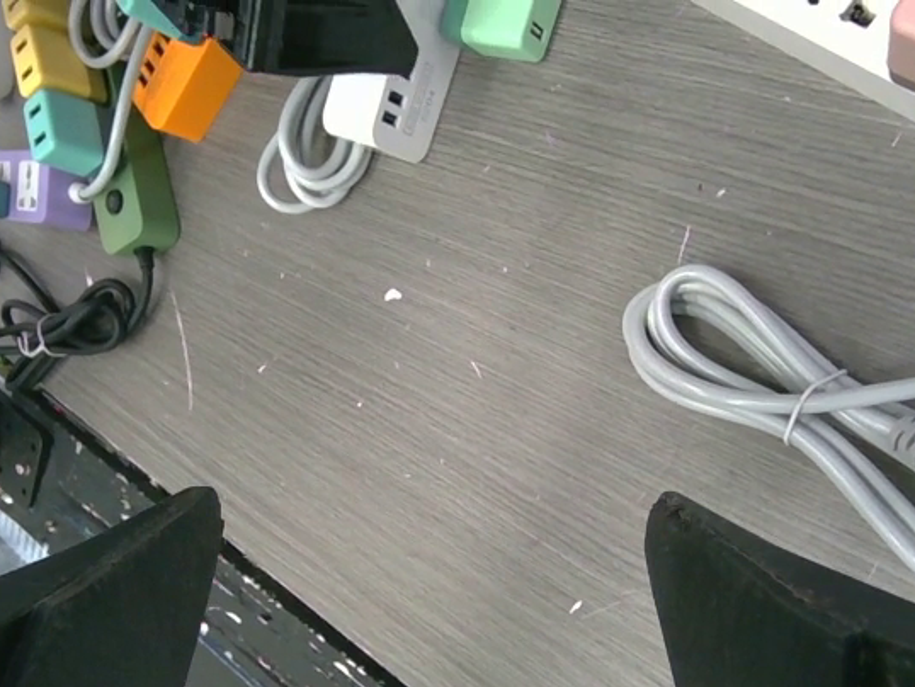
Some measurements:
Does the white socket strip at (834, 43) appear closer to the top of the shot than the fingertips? Yes.
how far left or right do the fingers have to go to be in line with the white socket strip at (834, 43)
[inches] Best guess: 5.5 in right.
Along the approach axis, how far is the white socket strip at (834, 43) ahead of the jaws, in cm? Still 17.8 cm.
